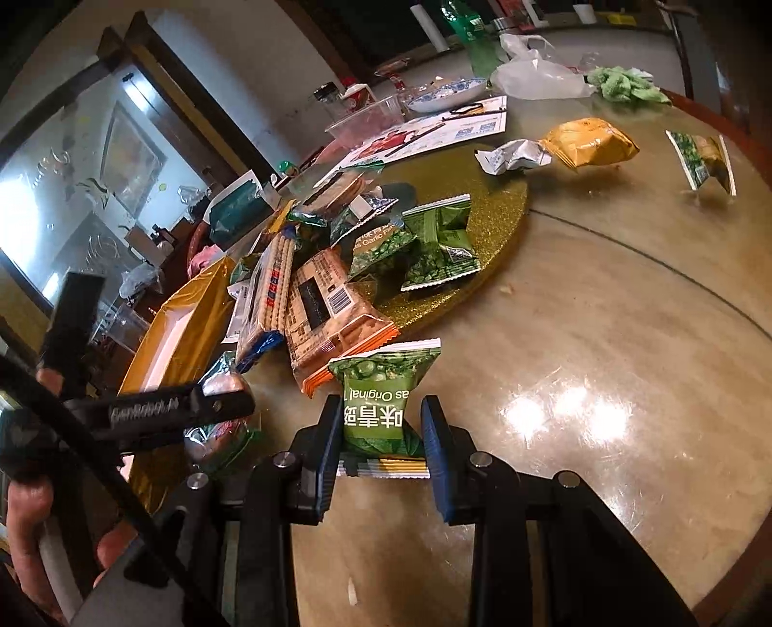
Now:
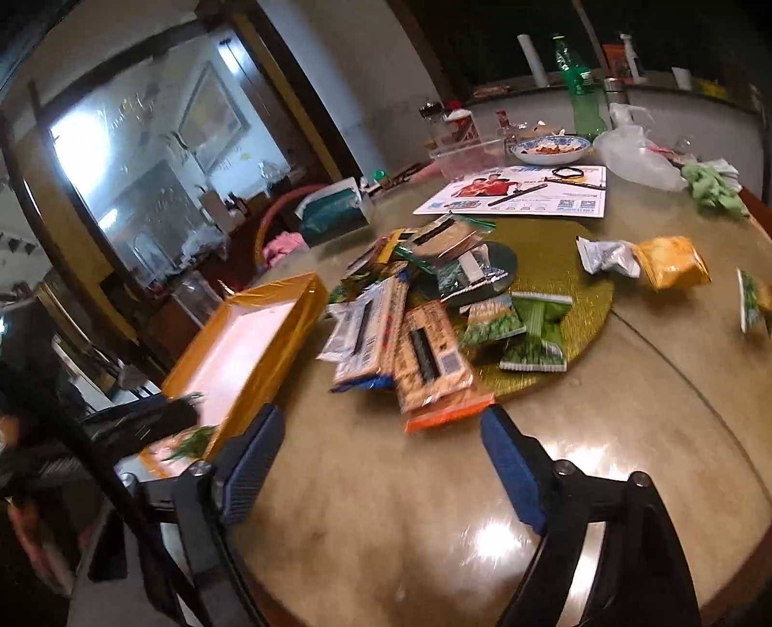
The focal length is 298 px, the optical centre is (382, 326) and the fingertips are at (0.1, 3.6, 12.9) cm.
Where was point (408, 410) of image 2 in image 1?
[298, 365]
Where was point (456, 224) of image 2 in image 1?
[344, 174]
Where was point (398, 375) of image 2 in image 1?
[288, 332]
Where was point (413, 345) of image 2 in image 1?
[302, 297]
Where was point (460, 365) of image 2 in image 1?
[349, 299]
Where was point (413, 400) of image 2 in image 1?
[303, 353]
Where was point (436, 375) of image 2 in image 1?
[325, 319]
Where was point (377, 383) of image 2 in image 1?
[267, 346]
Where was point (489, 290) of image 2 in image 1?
[380, 221]
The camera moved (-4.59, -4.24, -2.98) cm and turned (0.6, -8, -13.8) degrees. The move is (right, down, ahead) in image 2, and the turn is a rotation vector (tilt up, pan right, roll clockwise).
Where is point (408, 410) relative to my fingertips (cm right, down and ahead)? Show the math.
Match in image 1: (298, 365)
Lens distortion: small
Without the rotation = (298, 365) rotated by (-0.6, 8, 13.8) degrees = (334, 351)
Parallax in x = 334 - 408 = -74 px
Pixels from centre = 334 - 382 = -48 px
Depth = (focal length * move right - pixels from centre * move ahead) / parallax = (298 * (-4.59) - (-48) * (-2.98)) / (-74) = (-1367.82 - 143.04) / (-74) = -1510.86 / (-74) = 20.4 cm
Right of the camera: about 1.8 cm
Down from the camera: about 5.9 cm
Offset = (right, down, depth) - fingertips = (1.8, 5.9, 20.4) - (0.1, 3.6, 12.9) = (1.7, 2.3, 7.5) cm
Between the fingers? no
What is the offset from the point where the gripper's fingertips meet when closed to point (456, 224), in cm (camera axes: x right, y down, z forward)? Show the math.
Match in image 1: (344, 174)
Lens distortion: too large to triangulate
Depth: about 32.2 cm
Right of the camera: about 8.5 cm
Down from the camera: about -11.8 cm
Offset = (right, down, depth) - fingertips = (8.5, -11.8, 32.2) - (0.1, 3.6, 12.9) = (8.4, -15.4, 19.3) cm
Between the fingers? no
